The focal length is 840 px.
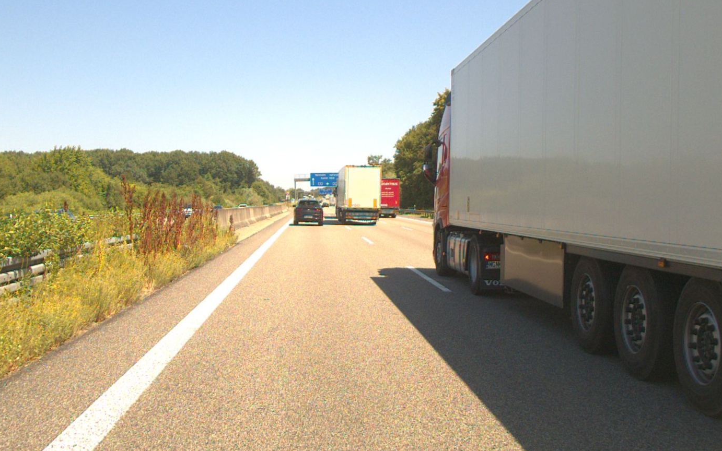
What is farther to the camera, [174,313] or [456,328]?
[174,313]

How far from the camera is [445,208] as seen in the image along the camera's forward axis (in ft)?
59.1

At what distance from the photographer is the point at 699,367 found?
22.0 ft

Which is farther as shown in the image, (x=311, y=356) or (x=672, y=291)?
(x=311, y=356)

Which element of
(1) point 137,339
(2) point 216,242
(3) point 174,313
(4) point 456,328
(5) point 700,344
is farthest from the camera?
(2) point 216,242

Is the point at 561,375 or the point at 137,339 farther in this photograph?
the point at 137,339

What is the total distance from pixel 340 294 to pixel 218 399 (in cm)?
747

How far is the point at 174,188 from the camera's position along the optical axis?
2377cm

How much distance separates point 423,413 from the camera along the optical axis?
243 inches

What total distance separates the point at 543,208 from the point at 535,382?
3497 mm

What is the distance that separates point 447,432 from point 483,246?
8508 mm

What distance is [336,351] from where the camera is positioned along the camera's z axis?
860cm

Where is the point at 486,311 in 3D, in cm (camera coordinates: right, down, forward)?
(174, 115, 1190)

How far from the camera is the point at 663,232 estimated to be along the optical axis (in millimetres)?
6962

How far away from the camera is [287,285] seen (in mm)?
15153

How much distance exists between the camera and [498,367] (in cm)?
800

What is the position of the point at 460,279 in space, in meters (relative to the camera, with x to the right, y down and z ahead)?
(1.98, 1.02, 17.05)

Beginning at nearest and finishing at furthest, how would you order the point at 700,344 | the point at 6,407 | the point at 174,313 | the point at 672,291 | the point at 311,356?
the point at 6,407 < the point at 700,344 < the point at 672,291 < the point at 311,356 < the point at 174,313

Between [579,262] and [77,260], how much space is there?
26.5ft

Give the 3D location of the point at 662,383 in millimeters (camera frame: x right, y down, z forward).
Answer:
(2582, 1285, 7379)

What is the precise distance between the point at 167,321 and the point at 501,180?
528 cm

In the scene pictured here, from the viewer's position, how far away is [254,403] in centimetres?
639

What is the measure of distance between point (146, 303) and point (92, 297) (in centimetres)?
138
